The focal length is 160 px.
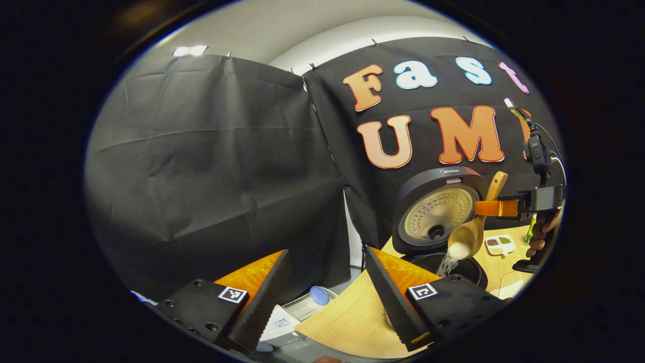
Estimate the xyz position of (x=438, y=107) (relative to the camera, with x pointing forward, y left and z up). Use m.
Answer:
(0.558, -0.580, 0.437)

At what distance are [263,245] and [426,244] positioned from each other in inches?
24.47

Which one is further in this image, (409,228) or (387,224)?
(387,224)

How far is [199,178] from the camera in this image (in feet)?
1.477

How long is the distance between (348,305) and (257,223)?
19.55 inches

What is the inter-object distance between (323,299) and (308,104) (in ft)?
6.335

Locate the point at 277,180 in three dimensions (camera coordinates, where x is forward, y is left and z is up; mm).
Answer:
(744, 211, 22)

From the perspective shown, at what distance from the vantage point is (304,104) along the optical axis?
1.023 m

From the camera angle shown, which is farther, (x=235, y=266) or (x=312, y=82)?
(x=312, y=82)

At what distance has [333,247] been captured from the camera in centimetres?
115.4

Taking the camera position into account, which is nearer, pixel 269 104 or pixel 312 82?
pixel 269 104

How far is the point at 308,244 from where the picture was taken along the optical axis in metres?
0.897

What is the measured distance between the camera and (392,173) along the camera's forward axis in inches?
35.49

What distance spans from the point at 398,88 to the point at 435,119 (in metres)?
0.291

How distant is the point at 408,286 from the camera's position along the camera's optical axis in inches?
2.78

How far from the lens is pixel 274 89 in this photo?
0.805 m

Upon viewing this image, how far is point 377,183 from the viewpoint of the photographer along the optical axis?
1036 millimetres

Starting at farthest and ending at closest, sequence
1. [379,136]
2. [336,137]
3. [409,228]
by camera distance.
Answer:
[336,137] → [379,136] → [409,228]

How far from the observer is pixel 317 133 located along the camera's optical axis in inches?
42.08

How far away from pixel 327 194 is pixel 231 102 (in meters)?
0.825

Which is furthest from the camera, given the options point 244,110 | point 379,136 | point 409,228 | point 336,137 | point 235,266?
point 336,137

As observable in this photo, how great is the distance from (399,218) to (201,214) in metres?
0.599

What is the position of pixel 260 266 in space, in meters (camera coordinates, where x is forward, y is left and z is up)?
(0.109, 0.050, -0.075)
